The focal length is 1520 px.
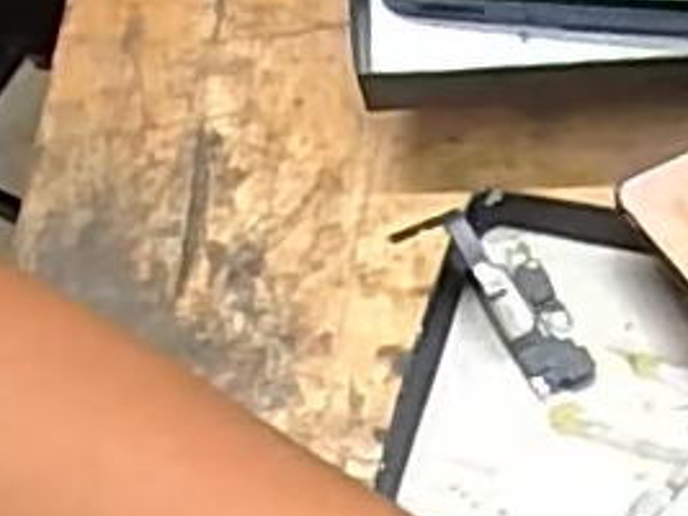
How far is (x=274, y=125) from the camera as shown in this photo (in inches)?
16.85

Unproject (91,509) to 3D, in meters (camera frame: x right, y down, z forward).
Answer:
(-0.045, 0.045, 0.282)

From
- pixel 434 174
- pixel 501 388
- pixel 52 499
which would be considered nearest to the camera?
pixel 52 499

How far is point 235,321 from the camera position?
1.285 ft

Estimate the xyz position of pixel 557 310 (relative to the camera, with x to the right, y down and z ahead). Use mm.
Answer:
(54, 13, 380)

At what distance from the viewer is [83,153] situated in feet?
1.396

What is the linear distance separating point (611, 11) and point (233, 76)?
4.36 inches

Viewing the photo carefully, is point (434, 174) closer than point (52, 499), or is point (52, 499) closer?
point (52, 499)

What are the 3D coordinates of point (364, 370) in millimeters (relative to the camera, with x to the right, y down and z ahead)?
(5, 28, 380)

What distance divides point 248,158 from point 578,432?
0.122 m

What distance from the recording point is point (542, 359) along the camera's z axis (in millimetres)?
372

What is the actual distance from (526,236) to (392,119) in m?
0.053

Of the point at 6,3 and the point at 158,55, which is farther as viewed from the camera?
the point at 6,3

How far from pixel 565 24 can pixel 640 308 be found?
0.079 metres

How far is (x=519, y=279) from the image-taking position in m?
0.387

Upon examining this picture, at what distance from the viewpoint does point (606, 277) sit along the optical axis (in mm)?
386

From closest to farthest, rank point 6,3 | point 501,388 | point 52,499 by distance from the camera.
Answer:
point 52,499 < point 501,388 < point 6,3

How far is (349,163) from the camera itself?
417 millimetres

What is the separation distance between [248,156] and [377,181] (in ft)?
0.121

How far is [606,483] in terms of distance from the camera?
0.354 m

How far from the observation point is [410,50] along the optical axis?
0.405 metres

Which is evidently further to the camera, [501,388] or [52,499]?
[501,388]
